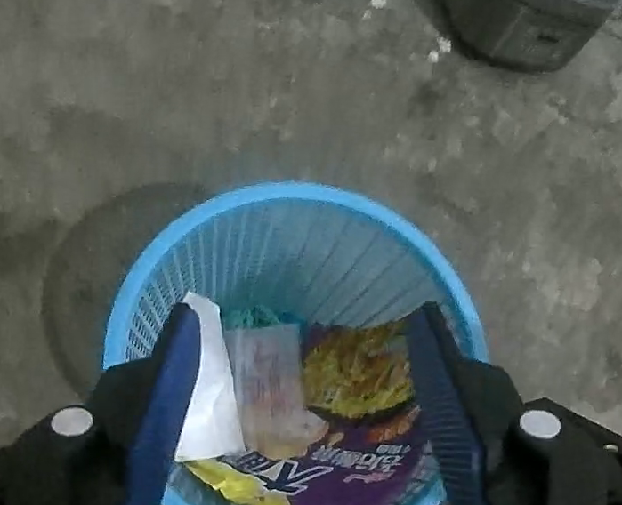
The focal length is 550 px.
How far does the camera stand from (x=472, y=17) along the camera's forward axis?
2.364ft

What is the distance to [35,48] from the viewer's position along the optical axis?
59.3cm

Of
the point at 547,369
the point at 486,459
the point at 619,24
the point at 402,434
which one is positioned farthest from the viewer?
the point at 619,24

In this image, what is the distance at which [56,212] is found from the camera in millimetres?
535

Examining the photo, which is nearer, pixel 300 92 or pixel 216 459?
pixel 216 459

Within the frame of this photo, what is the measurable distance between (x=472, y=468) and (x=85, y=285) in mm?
506

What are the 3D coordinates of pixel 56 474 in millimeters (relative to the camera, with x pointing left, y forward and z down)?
(36, 69, 33)

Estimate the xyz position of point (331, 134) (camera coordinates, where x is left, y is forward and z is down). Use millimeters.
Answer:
(-25, 657, -142)

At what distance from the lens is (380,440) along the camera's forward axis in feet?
1.254

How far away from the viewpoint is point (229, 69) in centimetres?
65.4

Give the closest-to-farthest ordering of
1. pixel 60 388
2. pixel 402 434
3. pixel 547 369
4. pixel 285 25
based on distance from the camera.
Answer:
pixel 402 434, pixel 60 388, pixel 547 369, pixel 285 25

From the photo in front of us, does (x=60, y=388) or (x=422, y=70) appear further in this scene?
(x=422, y=70)

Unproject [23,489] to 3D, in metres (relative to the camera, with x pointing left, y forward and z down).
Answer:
(0.040, 0.066, 0.035)

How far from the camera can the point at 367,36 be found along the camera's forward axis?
2.413ft

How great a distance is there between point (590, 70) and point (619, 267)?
0.378 meters

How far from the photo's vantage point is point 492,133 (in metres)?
0.730

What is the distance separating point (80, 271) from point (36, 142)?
0.163 metres

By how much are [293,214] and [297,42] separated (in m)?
0.394

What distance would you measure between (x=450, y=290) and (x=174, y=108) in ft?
1.302

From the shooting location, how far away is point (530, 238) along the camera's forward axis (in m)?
0.682

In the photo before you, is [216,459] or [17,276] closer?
[216,459]

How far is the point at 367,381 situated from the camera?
1.419 ft

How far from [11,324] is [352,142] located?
44.3 cm
